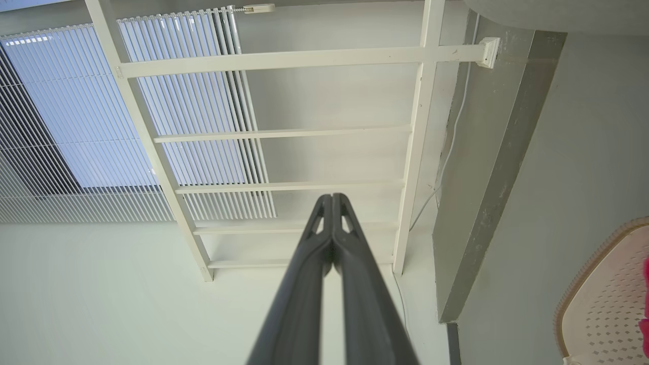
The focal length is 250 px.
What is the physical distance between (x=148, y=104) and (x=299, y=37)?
0.59 m

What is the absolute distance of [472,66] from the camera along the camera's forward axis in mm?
737

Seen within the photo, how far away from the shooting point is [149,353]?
3.463ft

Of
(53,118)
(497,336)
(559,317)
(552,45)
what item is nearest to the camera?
(559,317)

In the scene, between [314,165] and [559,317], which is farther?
[314,165]

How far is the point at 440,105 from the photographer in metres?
0.92

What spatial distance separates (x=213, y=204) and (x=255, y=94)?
0.52 metres

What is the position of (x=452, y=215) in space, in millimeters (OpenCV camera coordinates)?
(471, 124, 904)

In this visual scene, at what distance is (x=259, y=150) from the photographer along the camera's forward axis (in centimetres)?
96.8

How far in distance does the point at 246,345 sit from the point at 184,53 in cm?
114.6

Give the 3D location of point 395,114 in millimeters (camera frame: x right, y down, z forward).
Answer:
(284, -262, 976)

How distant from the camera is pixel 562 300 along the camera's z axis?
1.196 feet

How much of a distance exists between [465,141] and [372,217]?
21.34 inches

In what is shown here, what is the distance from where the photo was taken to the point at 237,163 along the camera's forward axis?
1.01 metres

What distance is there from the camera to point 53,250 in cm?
126.0

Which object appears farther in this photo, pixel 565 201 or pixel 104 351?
pixel 104 351

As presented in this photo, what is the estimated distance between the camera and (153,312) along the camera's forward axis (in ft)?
3.68

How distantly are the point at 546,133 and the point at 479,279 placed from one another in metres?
0.55

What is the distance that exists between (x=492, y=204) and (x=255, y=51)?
0.92m

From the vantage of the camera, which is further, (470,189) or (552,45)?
(470,189)

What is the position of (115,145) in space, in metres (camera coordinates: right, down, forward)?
(-0.933, -0.163, 1.089)

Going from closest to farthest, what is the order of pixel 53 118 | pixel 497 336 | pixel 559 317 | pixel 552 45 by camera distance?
pixel 559 317
pixel 552 45
pixel 497 336
pixel 53 118

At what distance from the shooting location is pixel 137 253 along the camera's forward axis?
1.24 m
